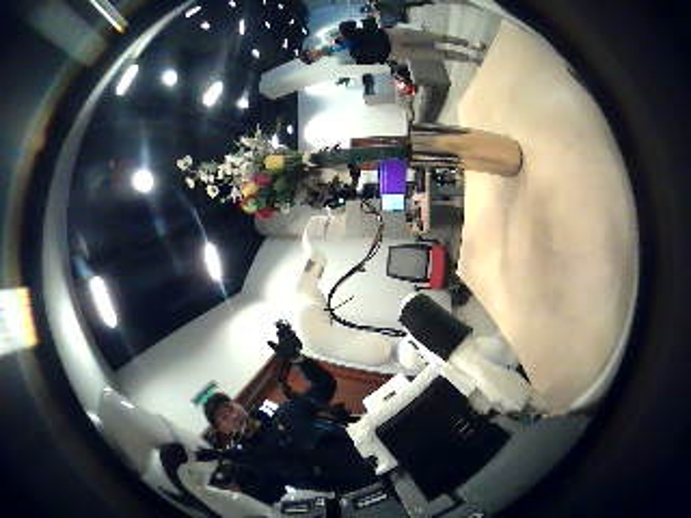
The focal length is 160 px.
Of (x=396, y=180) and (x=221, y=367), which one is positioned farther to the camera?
(x=396, y=180)

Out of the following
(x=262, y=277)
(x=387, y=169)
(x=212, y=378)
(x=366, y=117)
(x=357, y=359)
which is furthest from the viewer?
(x=366, y=117)

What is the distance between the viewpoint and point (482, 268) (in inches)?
17.16

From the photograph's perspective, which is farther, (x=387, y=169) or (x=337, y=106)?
(x=337, y=106)

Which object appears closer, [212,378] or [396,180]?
[212,378]

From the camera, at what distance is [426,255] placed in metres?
1.886

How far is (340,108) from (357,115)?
1.728ft

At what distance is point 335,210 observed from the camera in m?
0.602

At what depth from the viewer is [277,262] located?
2834 mm

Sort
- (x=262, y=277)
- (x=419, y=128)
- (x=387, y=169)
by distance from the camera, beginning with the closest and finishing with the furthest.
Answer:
(x=419, y=128)
(x=387, y=169)
(x=262, y=277)

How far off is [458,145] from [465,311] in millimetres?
2154

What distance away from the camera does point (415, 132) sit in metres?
0.281

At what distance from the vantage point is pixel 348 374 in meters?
1.459

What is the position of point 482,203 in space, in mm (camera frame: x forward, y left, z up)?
(430, -481, 173)

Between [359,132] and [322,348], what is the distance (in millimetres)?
4584

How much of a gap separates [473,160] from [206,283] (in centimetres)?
335.9

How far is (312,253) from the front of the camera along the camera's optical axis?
1.918ft

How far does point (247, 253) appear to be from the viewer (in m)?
3.193

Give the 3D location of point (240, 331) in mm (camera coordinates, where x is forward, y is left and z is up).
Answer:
(1783, 1281, -982)

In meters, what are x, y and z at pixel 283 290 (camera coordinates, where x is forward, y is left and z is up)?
(2.411, 0.868, -0.544)

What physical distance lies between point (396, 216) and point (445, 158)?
7.990 feet

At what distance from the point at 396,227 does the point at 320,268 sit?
2.363 meters

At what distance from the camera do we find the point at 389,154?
12.96 inches
